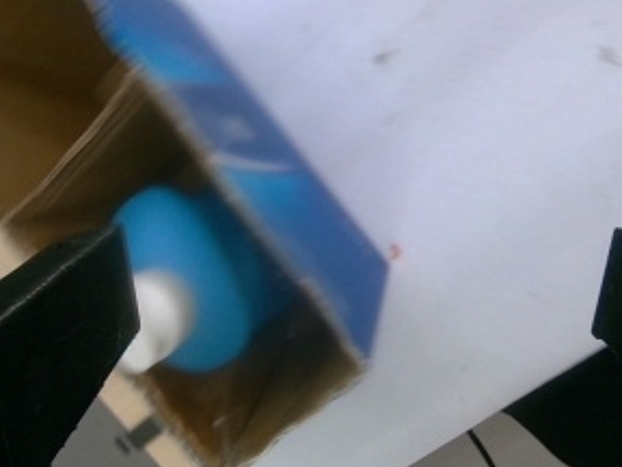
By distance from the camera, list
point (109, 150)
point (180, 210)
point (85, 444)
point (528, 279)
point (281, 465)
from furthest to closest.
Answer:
point (85, 444) → point (281, 465) → point (528, 279) → point (109, 150) → point (180, 210)

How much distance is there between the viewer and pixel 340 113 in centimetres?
33.1

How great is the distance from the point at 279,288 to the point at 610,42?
0.853ft

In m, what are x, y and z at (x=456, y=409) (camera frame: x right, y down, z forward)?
(0.111, 0.134, 0.356)

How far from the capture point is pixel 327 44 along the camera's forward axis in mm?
324

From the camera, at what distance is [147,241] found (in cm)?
19.1

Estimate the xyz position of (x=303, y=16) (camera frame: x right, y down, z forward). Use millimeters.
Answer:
(-5, -151, 323)

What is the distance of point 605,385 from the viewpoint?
421 mm

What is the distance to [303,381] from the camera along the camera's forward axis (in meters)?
0.241

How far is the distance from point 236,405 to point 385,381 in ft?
0.479

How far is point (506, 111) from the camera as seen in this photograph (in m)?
0.310

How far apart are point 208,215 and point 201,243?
20 millimetres

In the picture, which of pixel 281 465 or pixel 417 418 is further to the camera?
pixel 281 465

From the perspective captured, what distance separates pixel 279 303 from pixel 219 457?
0.076 metres

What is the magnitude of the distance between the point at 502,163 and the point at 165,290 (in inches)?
9.61

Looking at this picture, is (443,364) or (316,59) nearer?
(316,59)

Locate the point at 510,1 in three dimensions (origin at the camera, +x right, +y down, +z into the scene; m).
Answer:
(0.129, -0.150, 0.297)

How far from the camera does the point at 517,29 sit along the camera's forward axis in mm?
299

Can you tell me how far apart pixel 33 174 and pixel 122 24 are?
100mm

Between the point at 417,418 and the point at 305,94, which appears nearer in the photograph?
the point at 305,94

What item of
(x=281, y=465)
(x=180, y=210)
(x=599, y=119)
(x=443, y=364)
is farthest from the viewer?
(x=281, y=465)

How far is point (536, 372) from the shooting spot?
1.115ft

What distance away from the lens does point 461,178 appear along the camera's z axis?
0.324 metres
